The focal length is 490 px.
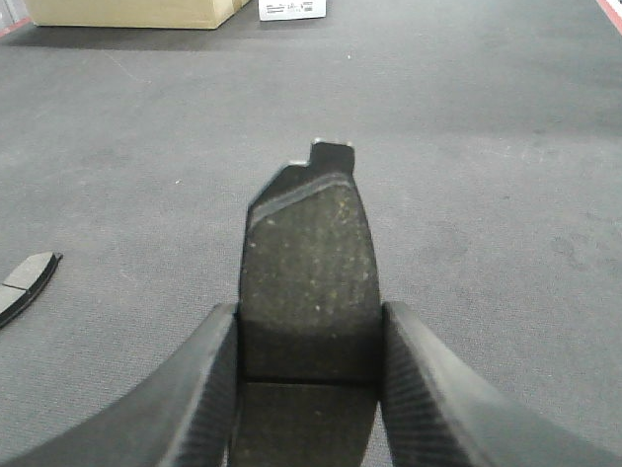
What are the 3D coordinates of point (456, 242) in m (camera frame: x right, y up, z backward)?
(0.141, -0.009, -0.474)

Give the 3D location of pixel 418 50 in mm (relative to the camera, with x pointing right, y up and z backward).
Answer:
(188, 322, -852)

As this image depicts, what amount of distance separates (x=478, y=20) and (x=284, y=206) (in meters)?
0.980

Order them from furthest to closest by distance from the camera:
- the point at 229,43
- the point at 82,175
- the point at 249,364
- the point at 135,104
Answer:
1. the point at 229,43
2. the point at 135,104
3. the point at 82,175
4. the point at 249,364

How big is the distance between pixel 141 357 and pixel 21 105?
0.602 metres

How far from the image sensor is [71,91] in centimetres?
82.3

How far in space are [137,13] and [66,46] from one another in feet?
0.529

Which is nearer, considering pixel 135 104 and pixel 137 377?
pixel 137 377

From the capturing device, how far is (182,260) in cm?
48.3

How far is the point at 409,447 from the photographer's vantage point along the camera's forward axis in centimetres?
9.5

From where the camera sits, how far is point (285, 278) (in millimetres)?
120

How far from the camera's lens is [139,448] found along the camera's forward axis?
0.216 feet

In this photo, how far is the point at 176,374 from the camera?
0.089m

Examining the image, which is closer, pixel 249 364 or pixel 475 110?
pixel 249 364

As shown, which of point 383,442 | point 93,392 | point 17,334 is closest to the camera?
point 383,442

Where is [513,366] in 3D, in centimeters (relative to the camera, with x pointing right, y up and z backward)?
(15.1, -9.9, -37.0)

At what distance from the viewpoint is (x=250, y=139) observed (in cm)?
65.4

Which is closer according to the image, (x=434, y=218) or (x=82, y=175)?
(x=434, y=218)

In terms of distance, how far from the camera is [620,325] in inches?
15.35

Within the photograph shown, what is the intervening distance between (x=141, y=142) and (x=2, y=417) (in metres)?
0.396

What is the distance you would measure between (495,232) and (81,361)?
39.0cm

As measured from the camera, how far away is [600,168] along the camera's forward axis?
21.60 inches

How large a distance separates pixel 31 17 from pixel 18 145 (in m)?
0.591
